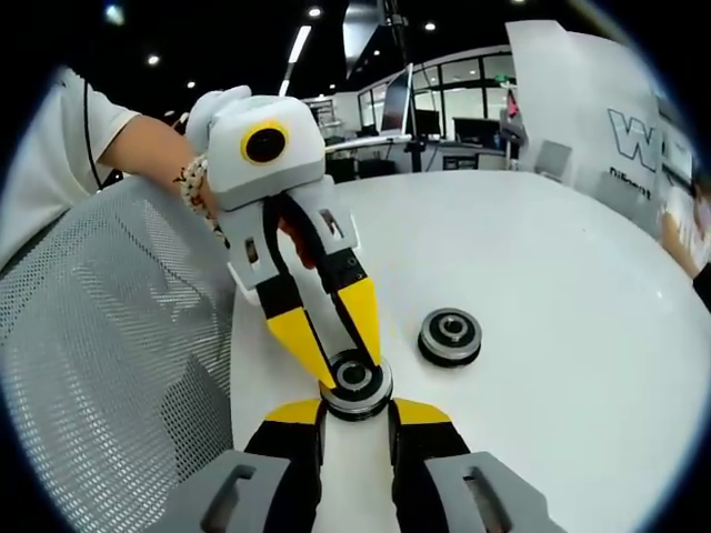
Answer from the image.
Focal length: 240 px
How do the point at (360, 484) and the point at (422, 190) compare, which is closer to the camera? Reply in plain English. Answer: Of the point at (360, 484) and the point at (422, 190), the shallower in depth is the point at (360, 484).
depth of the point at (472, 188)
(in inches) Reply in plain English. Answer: The point at (472, 188) sits 19.4 inches from the camera.
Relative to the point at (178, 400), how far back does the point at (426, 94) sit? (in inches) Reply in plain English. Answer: From the camera, the point at (426, 94) is more distant than the point at (178, 400) by 117.7 inches.
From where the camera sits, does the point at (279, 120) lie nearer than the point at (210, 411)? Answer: yes
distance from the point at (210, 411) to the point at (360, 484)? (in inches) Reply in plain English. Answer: The real-world distance between the point at (210, 411) and the point at (360, 484) is approximately 4.8 inches.
